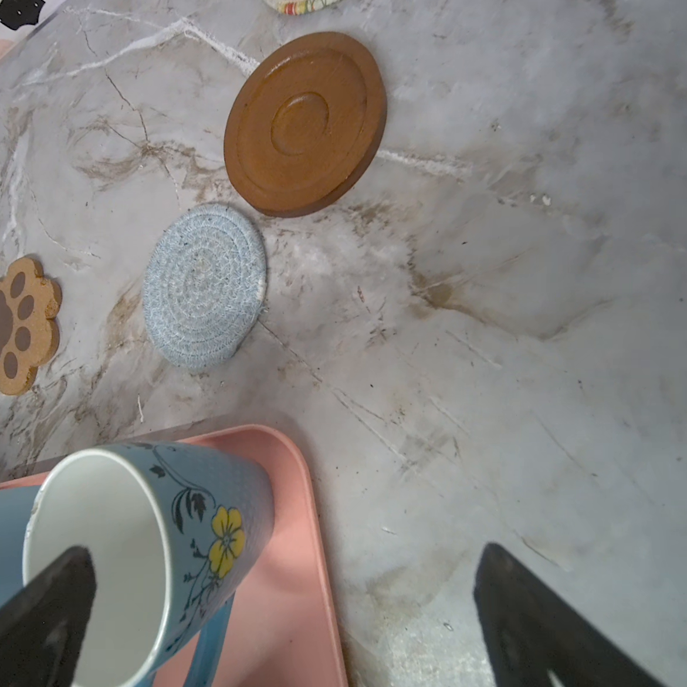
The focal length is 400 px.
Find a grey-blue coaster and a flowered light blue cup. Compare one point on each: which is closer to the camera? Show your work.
Grey-blue coaster: pixel (205, 274), depth ≈ 26.9 cm
Flowered light blue cup: pixel (170, 509), depth ≈ 14.1 cm
Depths: 14.1 < 26.9
Closer to the camera: flowered light blue cup
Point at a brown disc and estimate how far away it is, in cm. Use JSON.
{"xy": [307, 120], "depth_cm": 24.9}
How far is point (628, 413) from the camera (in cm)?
16.8
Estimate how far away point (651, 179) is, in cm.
17.5
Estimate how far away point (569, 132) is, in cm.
19.1
